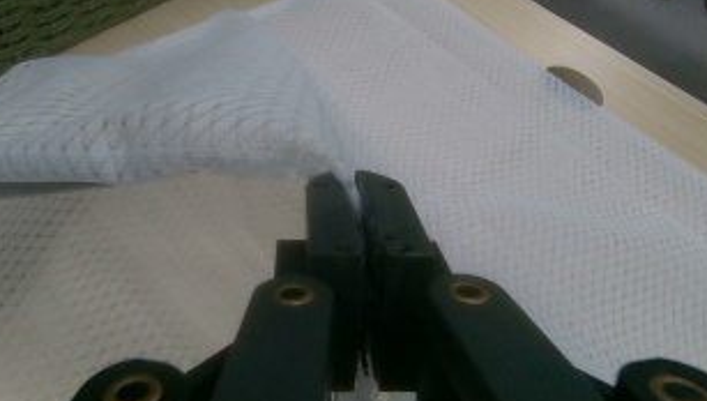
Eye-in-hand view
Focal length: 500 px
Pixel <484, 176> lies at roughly 13 in from the camera.
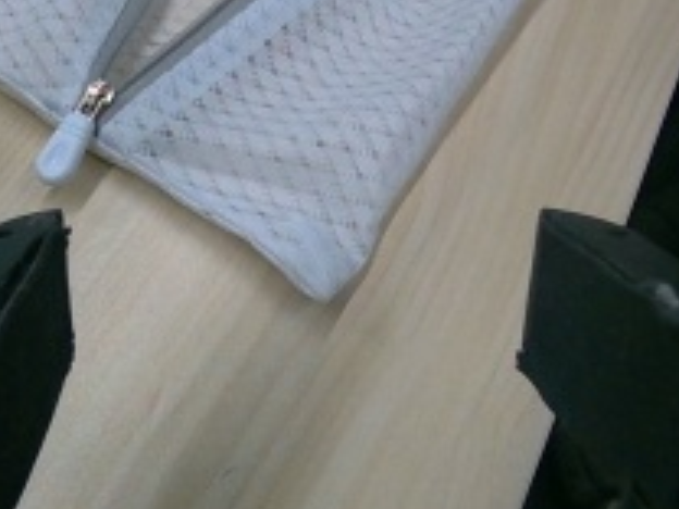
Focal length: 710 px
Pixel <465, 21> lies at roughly 8 in from the camera.
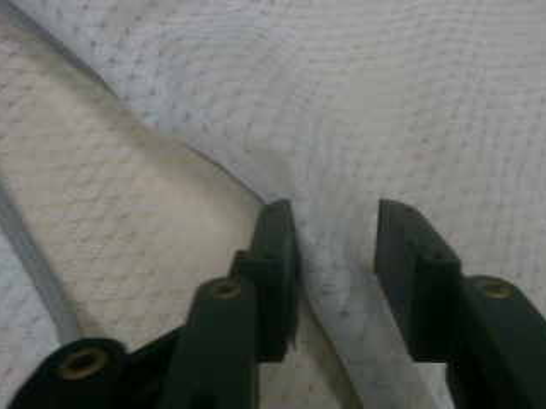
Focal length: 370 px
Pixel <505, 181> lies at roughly 5 in from the camera.
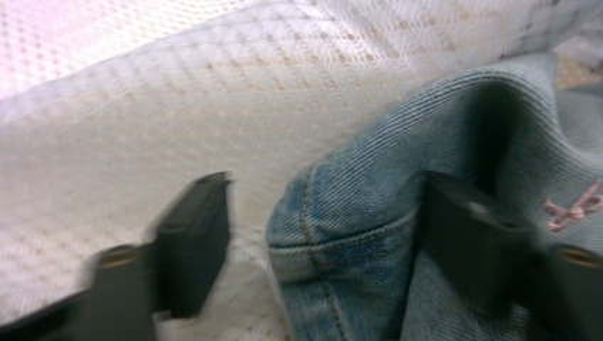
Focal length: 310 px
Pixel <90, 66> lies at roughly 6 in from the camera.
